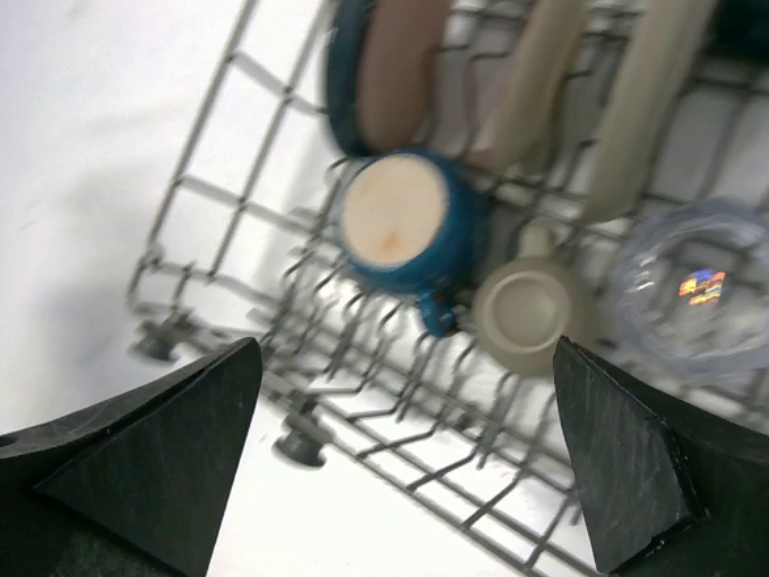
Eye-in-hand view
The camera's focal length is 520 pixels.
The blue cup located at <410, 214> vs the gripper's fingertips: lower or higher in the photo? higher
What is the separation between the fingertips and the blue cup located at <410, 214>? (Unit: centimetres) about 13.3 centimeters
